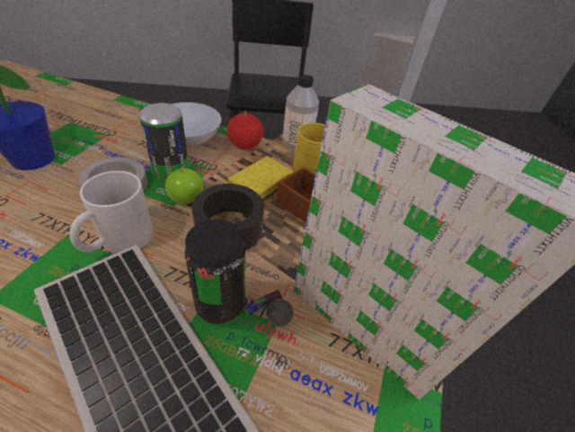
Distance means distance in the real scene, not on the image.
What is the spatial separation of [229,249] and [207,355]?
0.133m

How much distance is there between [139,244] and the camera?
1.596ft

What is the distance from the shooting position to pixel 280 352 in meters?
0.402

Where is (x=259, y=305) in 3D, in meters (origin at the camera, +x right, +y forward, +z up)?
(-0.037, 0.430, -0.116)

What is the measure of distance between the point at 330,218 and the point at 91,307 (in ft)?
1.019

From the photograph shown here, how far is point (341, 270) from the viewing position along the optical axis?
366 millimetres

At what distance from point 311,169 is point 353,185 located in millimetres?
316

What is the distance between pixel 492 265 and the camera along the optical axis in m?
0.239

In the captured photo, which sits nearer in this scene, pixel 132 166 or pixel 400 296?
pixel 400 296

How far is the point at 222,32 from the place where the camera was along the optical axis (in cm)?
251.3

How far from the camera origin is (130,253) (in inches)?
18.26

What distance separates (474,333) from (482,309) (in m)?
0.030

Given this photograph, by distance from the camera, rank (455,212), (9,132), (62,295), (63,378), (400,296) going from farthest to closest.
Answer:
(9,132), (62,295), (63,378), (400,296), (455,212)

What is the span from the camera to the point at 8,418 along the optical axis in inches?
12.98

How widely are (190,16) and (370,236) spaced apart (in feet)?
8.848

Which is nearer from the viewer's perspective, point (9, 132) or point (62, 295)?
point (62, 295)

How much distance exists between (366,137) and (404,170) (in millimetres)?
40

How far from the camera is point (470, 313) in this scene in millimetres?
272

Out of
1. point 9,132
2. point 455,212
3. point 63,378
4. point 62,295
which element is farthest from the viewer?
point 9,132

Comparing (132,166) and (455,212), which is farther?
(132,166)

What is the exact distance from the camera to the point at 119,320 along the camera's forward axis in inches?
15.49

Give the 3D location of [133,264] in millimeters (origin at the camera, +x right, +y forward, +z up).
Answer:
(-210, 452, -65)

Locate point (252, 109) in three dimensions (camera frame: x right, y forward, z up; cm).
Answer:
(-18.0, 168.7, 54.1)
